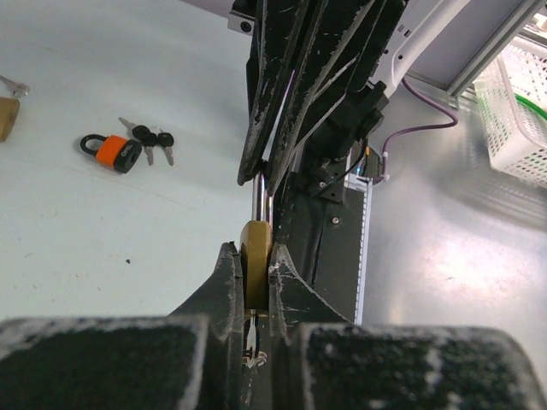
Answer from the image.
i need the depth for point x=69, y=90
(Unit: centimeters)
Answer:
51.5 centimeters
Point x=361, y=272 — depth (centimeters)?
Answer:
48.9 centimeters
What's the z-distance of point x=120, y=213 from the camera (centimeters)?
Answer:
44.2 centimeters
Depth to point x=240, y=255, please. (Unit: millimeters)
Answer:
125 millimeters
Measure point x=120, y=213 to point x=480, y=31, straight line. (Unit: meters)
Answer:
0.696 meters
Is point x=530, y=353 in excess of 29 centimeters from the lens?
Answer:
Yes
